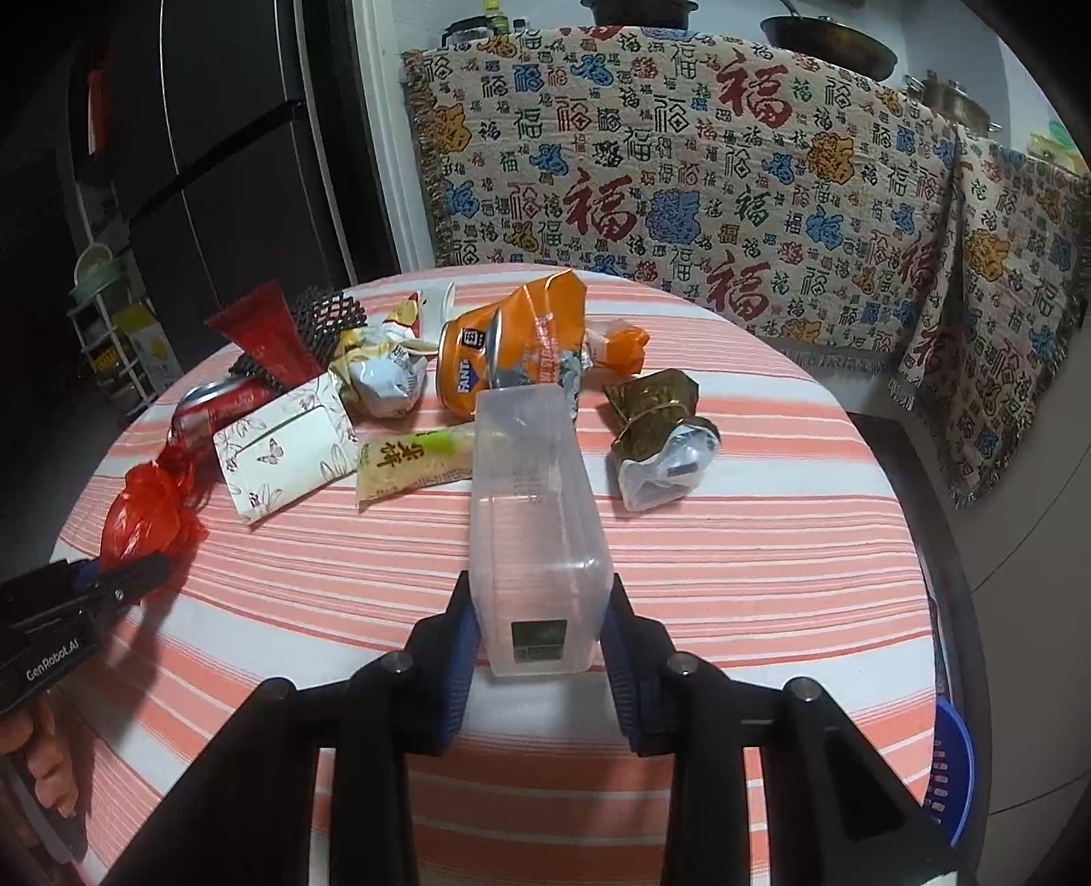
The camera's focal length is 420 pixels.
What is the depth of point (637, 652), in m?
0.081
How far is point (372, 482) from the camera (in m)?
0.189
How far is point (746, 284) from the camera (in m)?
0.614
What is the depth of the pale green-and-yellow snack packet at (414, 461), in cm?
20.6
